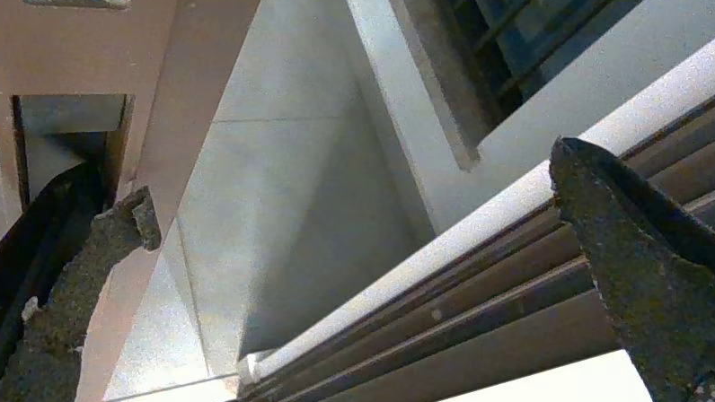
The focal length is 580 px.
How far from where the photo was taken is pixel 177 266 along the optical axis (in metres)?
1.215

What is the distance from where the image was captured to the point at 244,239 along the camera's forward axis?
1.307 m

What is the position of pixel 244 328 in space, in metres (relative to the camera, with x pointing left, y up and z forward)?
(0.244, -0.275, 1.238)

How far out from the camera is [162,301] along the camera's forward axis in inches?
46.22

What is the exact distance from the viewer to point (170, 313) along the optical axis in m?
1.175

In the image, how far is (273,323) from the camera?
49.98 inches

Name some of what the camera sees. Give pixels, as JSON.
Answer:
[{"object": "floor track", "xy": [434, 307]}]

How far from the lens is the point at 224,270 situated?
1.260 metres

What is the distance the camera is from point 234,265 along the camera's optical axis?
1274mm

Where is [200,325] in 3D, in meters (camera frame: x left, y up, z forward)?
(0.330, -0.261, 1.198)

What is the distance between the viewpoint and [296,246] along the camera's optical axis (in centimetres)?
135.6
